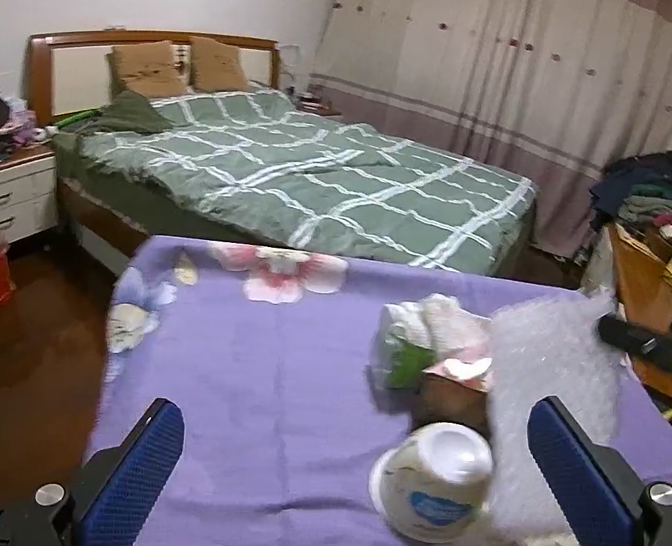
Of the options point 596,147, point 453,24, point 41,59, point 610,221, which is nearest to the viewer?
point 41,59

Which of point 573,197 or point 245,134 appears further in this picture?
point 573,197

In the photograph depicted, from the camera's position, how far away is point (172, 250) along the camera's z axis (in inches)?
19.53

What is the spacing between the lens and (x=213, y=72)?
2356 mm

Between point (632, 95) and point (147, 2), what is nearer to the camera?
point (147, 2)

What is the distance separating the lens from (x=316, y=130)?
2201 mm

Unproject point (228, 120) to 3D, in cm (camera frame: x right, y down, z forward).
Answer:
(-58.2, -81.9, 214.1)

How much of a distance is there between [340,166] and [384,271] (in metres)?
1.20

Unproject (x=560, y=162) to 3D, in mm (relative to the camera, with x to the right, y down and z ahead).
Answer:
(1624, -822, 2729)

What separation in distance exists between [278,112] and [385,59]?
4.165 ft

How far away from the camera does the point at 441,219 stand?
4.288 ft

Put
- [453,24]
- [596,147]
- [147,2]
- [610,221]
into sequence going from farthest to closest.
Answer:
[453,24], [596,147], [610,221], [147,2]

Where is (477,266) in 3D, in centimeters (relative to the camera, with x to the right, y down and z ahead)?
(37.3, -2.0, 108.1)

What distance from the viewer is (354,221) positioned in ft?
3.78

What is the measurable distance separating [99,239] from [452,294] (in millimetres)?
1574

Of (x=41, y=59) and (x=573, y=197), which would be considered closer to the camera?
(x=41, y=59)

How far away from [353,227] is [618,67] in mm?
2675

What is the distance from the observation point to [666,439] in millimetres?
365

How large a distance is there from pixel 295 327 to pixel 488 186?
1689mm

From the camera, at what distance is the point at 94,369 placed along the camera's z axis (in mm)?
1244

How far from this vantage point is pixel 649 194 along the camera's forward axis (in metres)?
1.96

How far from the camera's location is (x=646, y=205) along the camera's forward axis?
6.304ft

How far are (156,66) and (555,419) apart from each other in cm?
247.9
